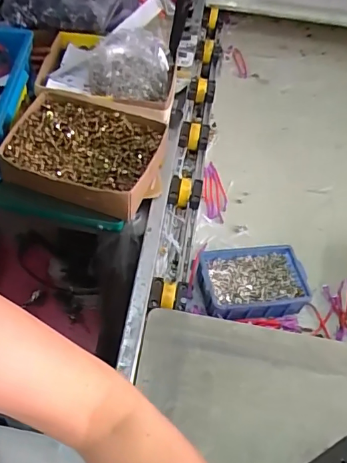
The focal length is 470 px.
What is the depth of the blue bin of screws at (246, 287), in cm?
68.3
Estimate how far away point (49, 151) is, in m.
0.68
